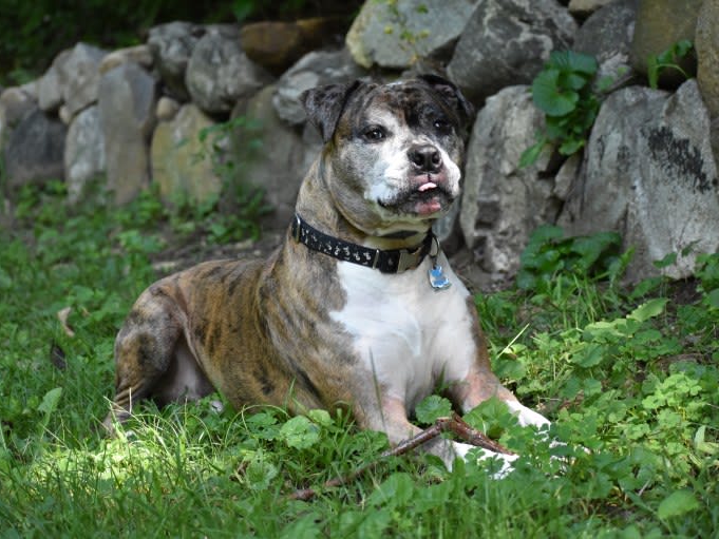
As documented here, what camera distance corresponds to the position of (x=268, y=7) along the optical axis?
7.46m

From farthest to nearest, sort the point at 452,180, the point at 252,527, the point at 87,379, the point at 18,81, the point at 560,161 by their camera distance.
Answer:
1. the point at 18,81
2. the point at 560,161
3. the point at 87,379
4. the point at 452,180
5. the point at 252,527

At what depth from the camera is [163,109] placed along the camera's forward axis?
7.73 meters

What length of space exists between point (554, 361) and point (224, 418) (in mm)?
1224

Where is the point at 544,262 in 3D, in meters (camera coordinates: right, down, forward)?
(0.83, -0.03, 4.67)

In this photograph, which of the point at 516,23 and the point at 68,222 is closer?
the point at 516,23

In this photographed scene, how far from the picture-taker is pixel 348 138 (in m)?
3.54

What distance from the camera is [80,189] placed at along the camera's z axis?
820 centimetres

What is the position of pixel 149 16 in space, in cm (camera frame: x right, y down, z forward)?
(-169, -203, 833)

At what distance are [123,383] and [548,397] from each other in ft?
5.38

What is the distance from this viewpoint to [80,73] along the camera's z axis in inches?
328

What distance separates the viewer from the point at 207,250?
6.68m

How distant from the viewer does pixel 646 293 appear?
14.2 feet

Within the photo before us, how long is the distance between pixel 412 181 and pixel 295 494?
105 cm

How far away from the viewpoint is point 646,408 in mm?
3251

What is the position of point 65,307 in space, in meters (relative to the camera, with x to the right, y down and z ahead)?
(-1.50, 0.19, 5.31)

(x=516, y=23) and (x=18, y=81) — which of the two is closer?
(x=516, y=23)

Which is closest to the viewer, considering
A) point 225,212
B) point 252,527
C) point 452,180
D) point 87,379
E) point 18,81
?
point 252,527

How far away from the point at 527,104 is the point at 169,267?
243 cm

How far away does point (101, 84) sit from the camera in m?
8.03

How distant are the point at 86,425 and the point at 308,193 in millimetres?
1162

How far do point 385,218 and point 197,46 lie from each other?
168 inches
